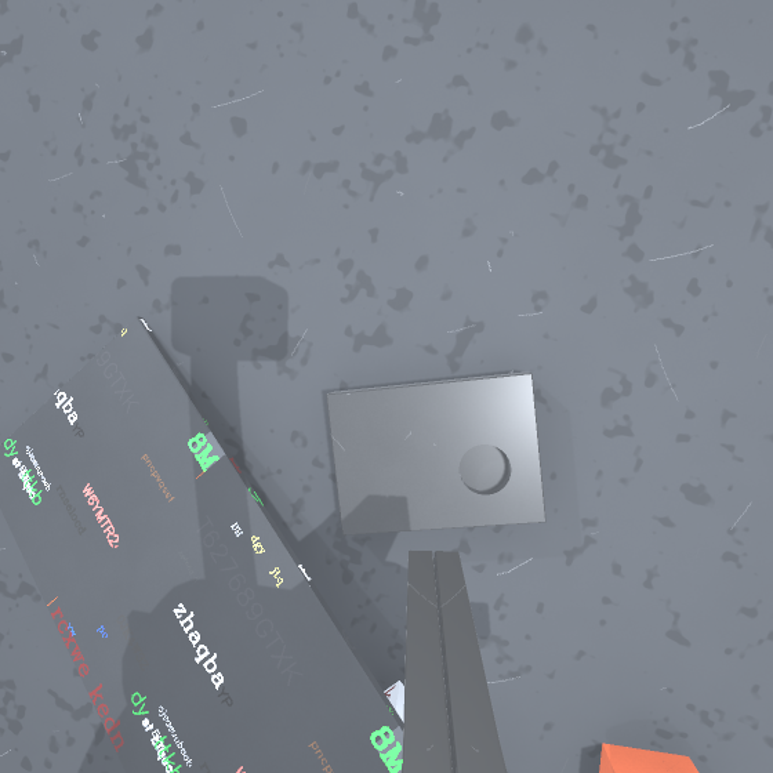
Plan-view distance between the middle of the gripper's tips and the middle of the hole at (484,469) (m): 0.026m
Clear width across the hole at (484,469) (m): 0.018m
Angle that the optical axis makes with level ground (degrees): 83 deg
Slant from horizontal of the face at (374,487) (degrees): 0 deg
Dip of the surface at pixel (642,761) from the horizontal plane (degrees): 90 deg
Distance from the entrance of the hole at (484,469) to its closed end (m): 0.005m
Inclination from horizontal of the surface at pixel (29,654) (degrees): 0 deg
